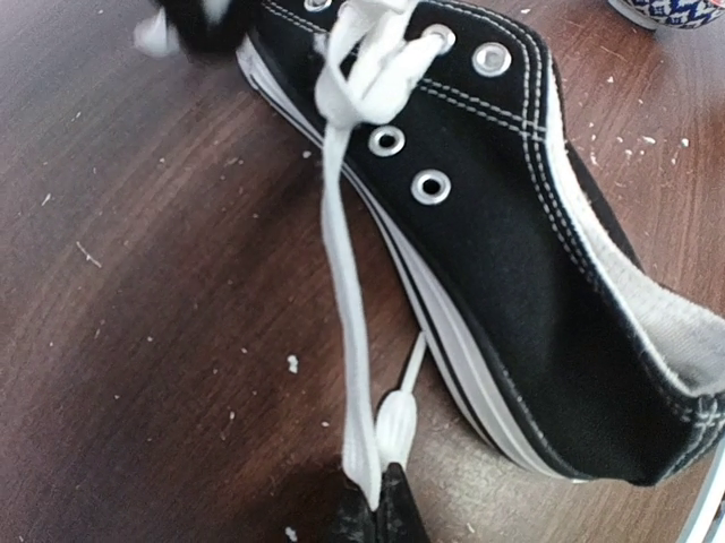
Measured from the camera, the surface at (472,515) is 9cm away.
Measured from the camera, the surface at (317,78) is 10cm away.
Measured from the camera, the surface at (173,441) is 10cm away.
